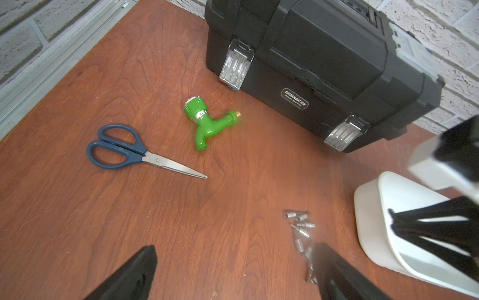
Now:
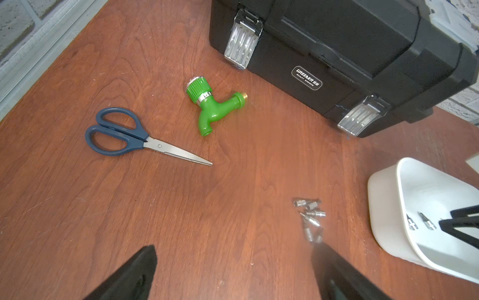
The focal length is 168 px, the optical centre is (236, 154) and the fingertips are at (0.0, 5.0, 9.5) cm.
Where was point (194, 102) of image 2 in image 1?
[191, 119]
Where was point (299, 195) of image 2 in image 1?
[290, 207]
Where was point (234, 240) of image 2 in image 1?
[227, 251]
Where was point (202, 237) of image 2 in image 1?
[196, 248]
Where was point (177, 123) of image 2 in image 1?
[174, 138]
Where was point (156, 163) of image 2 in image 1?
[154, 176]
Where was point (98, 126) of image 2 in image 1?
[100, 141]
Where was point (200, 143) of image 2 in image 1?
[196, 157]
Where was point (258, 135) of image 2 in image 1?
[251, 150]
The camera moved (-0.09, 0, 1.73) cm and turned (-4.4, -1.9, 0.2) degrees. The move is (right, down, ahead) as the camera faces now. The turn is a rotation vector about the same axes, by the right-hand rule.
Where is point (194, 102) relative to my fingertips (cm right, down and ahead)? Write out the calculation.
Match in image 1: (191, 119)
Lens distortion: small
With the camera's turn undone = (191, 119) rotated by (4.4, 1.9, -0.2) degrees = (196, 106)
Shift in y = 106 - 102 = 4 px, too small to triangulate
Depth by eye ~ 27.4 cm
Right of the camera ~ -6.7 cm
Down from the camera ~ -7.9 cm
Offset = (right, down, depth) - fingertips = (-6.7, -7.9, 27.4) - (0.0, 5.0, 9.5) = (-6.7, -12.9, 17.9) cm
Is that point where the fingertips would close? no
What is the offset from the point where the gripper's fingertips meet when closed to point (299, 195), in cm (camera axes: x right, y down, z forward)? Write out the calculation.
Match in image 1: (290, 207)
Lens distortion: small
With the camera's turn undone = (290, 207) rotated by (4.4, 1.9, -0.2) degrees = (295, 193)
Shift in x = 295 - 299 = -4 px, too small to triangulate
Depth by eye ~ 28.8 cm
Right of the camera ~ 10.9 cm
Down from the camera ~ 6.6 cm
Offset = (right, down, depth) - fingertips = (10.9, 6.6, 28.8) - (0.0, 5.0, 9.5) = (10.9, 1.6, 19.3) cm
Is that point where the fingertips would close? no
